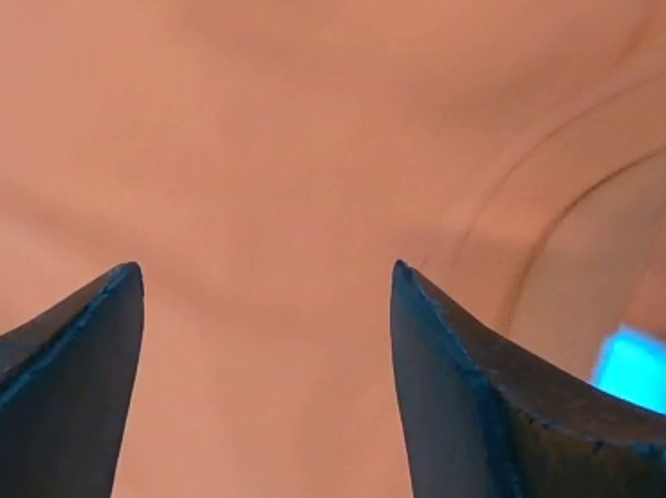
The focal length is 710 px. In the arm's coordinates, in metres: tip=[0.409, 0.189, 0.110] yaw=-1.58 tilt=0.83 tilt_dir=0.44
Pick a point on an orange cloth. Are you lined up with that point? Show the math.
Orange cloth: pixel (257, 33)
Where the gripper would land, going straight down: (399, 211)
Error right in the picture ≈ -0.051 m
Error up in the picture ≈ 0.059 m
Picture right, in the arm's axes = (cos(yaw), sin(yaw)) = (cos(-1.58), sin(-1.58)) = (-0.009, -1.000)
Picture up, in the arm's axes = (-sin(yaw), cos(yaw)) = (1.000, -0.009)
Move = error right × picture right + error up × picture up = -0.051 × (-0.009, -1.000) + 0.059 × (1.000, -0.009) = (0.059, 0.050) m
Target = tip + move = (0.409, 0.189) + (0.059, 0.050) = (0.468, 0.239) m
Length of the move = √(0.059² + 0.050²) = 0.077 m
Lined up (within 0.02 m)? 0.077 ≥ 0.02, so no
